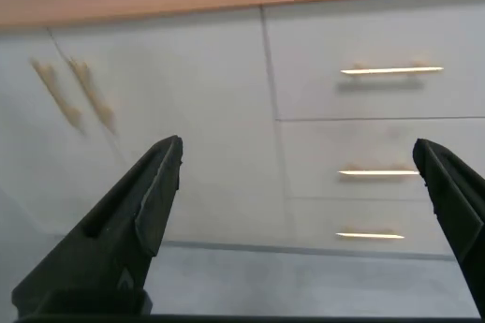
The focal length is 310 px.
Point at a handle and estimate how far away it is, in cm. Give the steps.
Location: (45, 69)
Edge pixels: (41, 65), (79, 124)
Size in the image = sqrt((79 - 41)^2 + (124 - 65)^2) = 70 px
Real size: about 12.8 cm
Depth = focal length * real size / size in the image = 310 * 12.8 / 70 = 56.7 cm
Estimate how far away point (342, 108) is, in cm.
53.9
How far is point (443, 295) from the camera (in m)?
0.811
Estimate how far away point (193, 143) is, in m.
0.633
